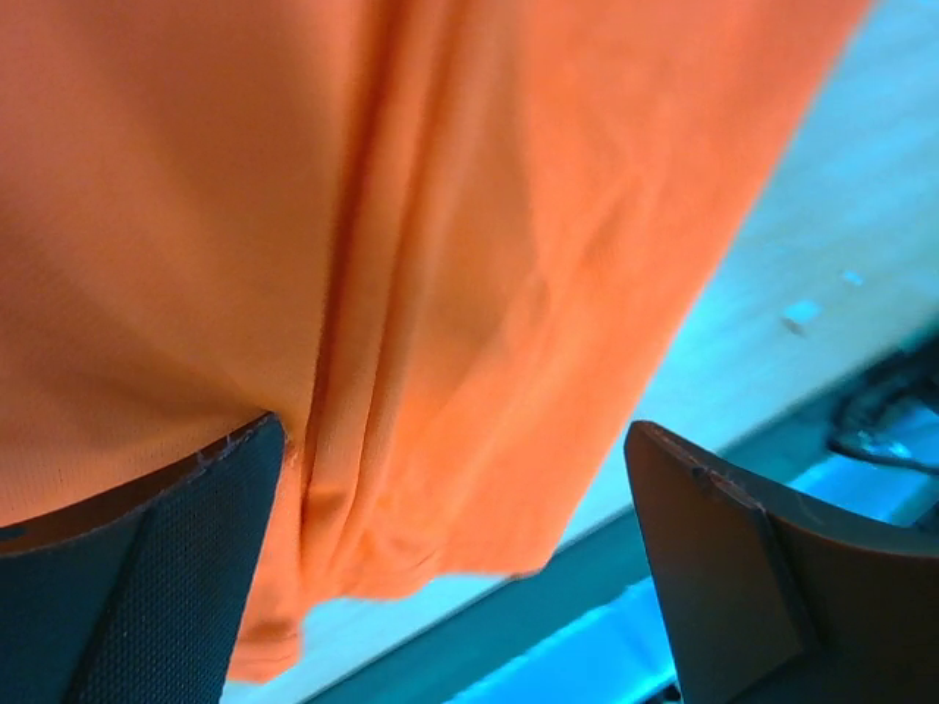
Distance from the claw tips to the orange cloth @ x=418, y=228 is estimated at 2.0 inches.
